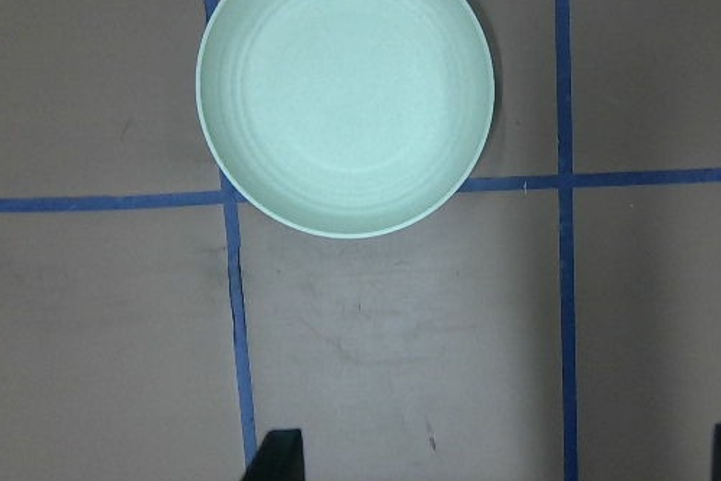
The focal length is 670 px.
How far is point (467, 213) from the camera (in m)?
0.478
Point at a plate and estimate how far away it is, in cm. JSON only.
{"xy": [343, 74], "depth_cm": 46.2}
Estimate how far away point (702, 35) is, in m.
0.457
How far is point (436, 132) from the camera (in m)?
0.465
